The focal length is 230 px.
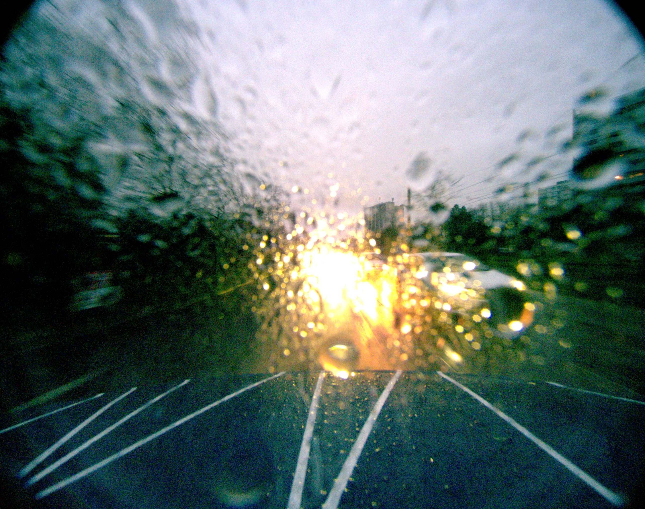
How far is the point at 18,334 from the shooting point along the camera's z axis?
190 inches

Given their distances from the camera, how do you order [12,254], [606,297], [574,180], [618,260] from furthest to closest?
[618,260], [574,180], [606,297], [12,254]

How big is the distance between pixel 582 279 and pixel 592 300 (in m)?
7.55

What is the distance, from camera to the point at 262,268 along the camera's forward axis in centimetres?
2385

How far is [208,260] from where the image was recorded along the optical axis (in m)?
18.8

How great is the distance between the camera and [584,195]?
18.0m

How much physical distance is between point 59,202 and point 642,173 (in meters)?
103

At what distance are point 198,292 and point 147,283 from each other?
242 centimetres

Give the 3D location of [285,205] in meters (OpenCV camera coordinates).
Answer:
(-5.05, -6.75, 29.70)

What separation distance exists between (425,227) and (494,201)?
2485cm

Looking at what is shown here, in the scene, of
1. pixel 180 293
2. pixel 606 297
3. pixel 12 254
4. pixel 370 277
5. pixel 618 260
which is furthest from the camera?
pixel 618 260

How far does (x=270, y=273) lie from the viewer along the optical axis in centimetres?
2018

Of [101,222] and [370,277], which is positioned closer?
[101,222]

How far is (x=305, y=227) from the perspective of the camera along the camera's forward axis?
6180cm

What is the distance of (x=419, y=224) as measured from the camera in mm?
48688

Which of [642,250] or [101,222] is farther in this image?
[642,250]

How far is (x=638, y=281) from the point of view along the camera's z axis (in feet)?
35.8

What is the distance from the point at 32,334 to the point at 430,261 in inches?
394

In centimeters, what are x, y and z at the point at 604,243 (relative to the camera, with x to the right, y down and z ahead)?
(4114, -193, 3324)

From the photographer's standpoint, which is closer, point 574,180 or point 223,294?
point 223,294

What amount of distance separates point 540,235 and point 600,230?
697 centimetres

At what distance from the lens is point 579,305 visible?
6.54 metres

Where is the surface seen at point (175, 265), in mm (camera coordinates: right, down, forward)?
(-8973, 494, 13661)
